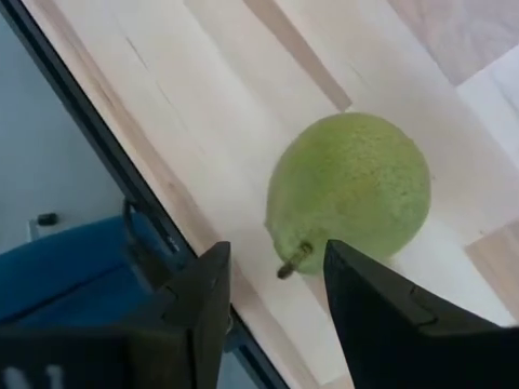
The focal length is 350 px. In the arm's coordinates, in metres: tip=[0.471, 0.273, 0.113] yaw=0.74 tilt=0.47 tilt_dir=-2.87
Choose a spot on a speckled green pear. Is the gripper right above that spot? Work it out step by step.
Speckled green pear: at (349, 195)
Spot straight below the gripper: (297, 240)
Gap right in the picture ≈ 0.016 m
Gap up in the picture ≈ 0.016 m
Picture right, in the arm's axes = (cos(yaw), sin(yaw)) = (cos(0.74), sin(0.74)) = (0.738, 0.674)
Picture up, in the arm's axes = (-sin(yaw), cos(yaw)) = (-0.674, 0.738)
Move = gap right * picture right + gap up * picture up = 0.016 * (0.738, 0.674) + 0.016 * (-0.674, 0.738) = (0.001, 0.023) m
Target = tip + move = (0.471, 0.273) + (0.001, 0.023) = (0.472, 0.296) m
Distance to move = sqrt(0.001^2 + 0.023^2) = 0.023 m
Lined up (within 0.02 m)? 0.023 >= 0.02, so no
